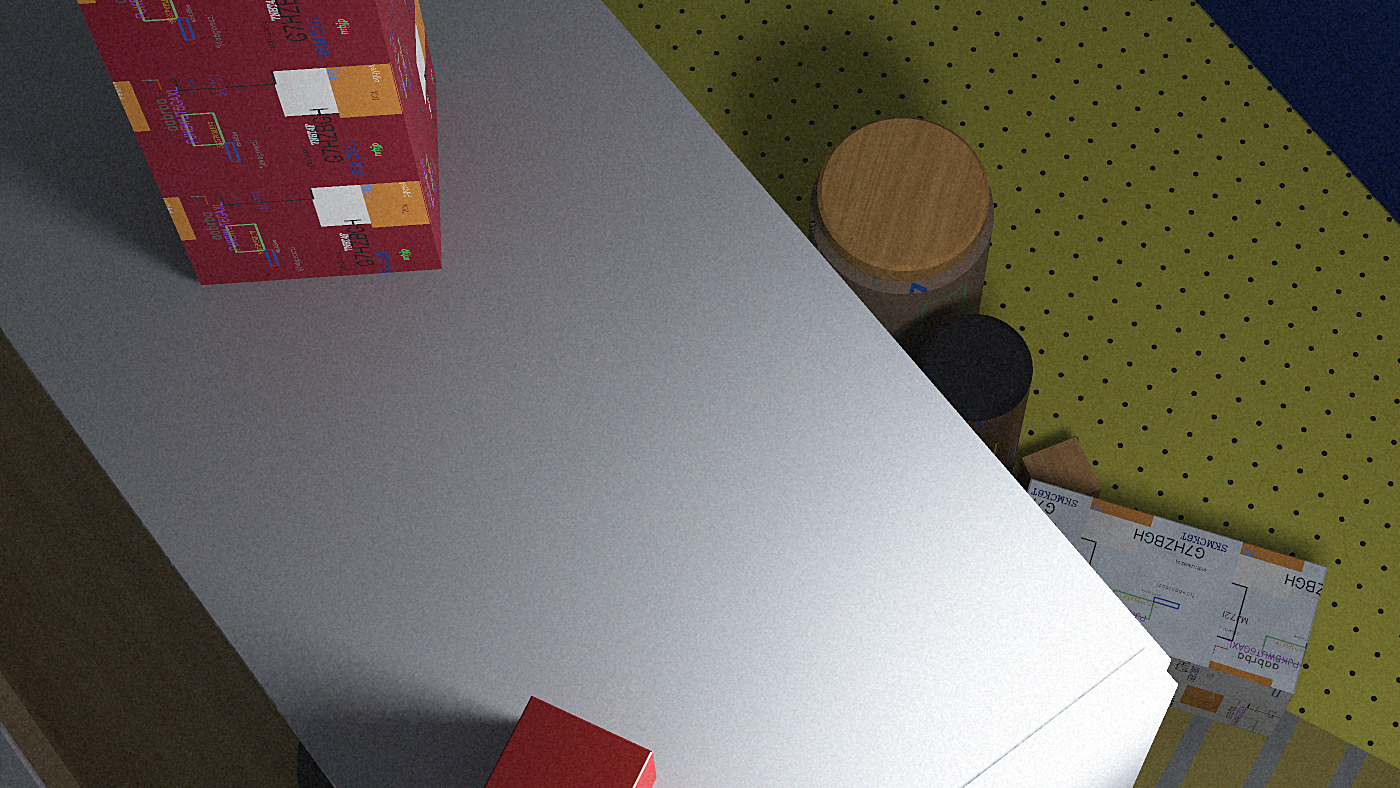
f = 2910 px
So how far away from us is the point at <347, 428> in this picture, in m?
It's 0.87 m away.

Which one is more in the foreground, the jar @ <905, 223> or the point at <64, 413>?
That would be the point at <64, 413>.

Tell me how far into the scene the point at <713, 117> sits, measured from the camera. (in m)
1.52 m or so.

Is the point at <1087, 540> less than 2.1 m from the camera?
yes

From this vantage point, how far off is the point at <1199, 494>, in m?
That's 1.44 m.

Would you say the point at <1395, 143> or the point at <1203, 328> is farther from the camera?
My answer is the point at <1395, 143>.

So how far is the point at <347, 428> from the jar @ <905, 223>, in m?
About 0.51 m, straight-line.

